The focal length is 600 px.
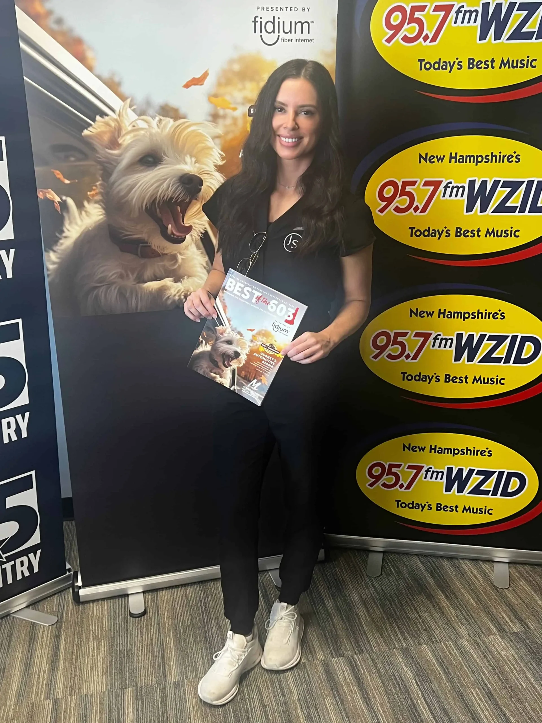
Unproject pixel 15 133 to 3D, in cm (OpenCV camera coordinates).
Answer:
(-62, -56, 146)

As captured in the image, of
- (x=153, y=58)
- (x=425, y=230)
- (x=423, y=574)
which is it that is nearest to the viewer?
(x=153, y=58)

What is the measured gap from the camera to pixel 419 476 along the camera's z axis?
79.3 inches

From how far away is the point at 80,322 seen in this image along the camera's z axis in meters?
1.62

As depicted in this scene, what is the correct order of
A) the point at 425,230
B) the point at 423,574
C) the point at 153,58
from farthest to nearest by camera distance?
the point at 423,574, the point at 425,230, the point at 153,58

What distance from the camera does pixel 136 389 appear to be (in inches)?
68.2

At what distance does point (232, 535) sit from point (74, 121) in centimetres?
114

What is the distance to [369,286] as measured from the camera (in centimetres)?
168

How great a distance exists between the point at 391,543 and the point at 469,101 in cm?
145

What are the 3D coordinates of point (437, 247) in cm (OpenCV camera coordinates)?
(47, -32, 170)

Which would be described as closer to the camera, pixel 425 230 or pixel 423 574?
pixel 425 230

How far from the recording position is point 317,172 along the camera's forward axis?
1.52 m

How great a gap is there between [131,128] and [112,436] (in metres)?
0.86

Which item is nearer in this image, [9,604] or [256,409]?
[256,409]

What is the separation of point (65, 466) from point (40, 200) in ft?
3.83

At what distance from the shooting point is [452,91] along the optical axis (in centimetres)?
155

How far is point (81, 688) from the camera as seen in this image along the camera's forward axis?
1.66 m

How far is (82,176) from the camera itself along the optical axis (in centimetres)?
149

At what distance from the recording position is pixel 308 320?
1560mm

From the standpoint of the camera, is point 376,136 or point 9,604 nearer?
point 376,136

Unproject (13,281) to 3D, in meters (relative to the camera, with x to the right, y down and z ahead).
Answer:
(-0.68, -0.21, 1.59)

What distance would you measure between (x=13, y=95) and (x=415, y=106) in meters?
1.01

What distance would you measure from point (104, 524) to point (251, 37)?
4.73 feet
